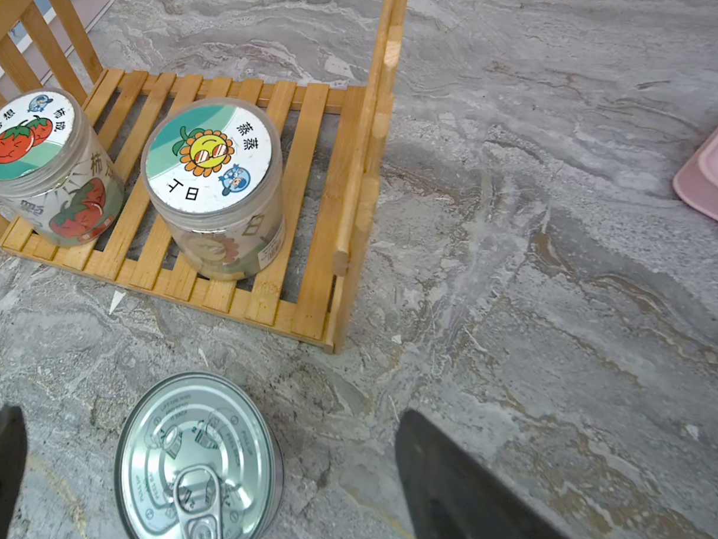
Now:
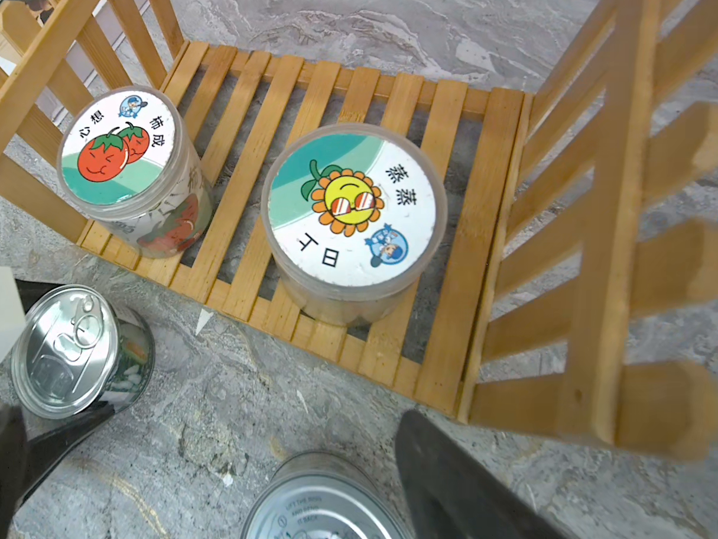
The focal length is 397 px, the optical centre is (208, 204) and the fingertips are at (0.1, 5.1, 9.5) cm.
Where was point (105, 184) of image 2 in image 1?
[12, 164]
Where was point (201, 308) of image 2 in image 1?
[114, 289]
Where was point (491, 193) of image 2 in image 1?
[345, 162]
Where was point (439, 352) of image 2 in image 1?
[309, 290]
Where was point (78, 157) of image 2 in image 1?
out of view
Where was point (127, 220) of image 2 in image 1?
[34, 197]
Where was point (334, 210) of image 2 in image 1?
[196, 160]
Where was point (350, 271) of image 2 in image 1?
[206, 201]
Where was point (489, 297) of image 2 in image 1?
[340, 235]
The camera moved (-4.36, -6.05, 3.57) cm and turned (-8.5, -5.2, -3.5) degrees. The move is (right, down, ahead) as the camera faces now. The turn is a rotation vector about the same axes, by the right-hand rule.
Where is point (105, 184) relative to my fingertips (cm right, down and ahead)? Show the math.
In image 1: (12, 164)
Lens distortion: small
Without the rotation = (12, 164) rotated by (8.5, 5.2, 3.5) degrees = (55, 95)
Shift in y = 95 - 184 = -89 px
Pixels from centre = 95 - 204 = -109 px
Depth = (focal length · move down - pixels from centre · move ahead) / shift = (397 · (-6.05) - (-109) · 3.57) / (-89) = (-2401.85 - (-389.13)) / (-89) = -2012.72 / (-89) = 22.6 cm
Right of the camera = (x - centre x) · depth / focal length = (105 - 208) · 22.6 / 397 = -5.9 cm
Down from the camera = (y - centre y) · depth / focal length = (184 - 204) · 22.6 / 397 = -1.1 cm
Offset = (right, down, depth) - fingertips = (-5.9, -1.1, 22.6) - (0.1, 5.1, 9.5) = (-6.0, -6.2, 13.1) cm
Between the fingers? no
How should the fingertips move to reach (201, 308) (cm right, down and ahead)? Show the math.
In image 1: (114, 289)
Lens distortion: small
Without the rotation = (114, 289) rotated by (8.5, 5.2, 3.5) degrees = (150, 223)
Shift in y = 223 - 308 = -85 px
Pixels from centre = 223 - 204 = 19 px
Depth = (focal length · move down - pixels from centre · move ahead) / shift = (397 · (-6.05) - 19 · 3.57) / (-85) = (-2401.85 - 67.83) / (-85) = -2469.68 / (-85) = 29.1 cm
Right of the camera ≈ -0.5 cm
Down from the camera ≈ 7.1 cm
Offset = (right, down, depth) - fingertips = (-0.5, 7.1, 29.1) - (0.1, 5.1, 9.5) = (-0.6, 2.0, 19.6) cm
Between the fingers? no
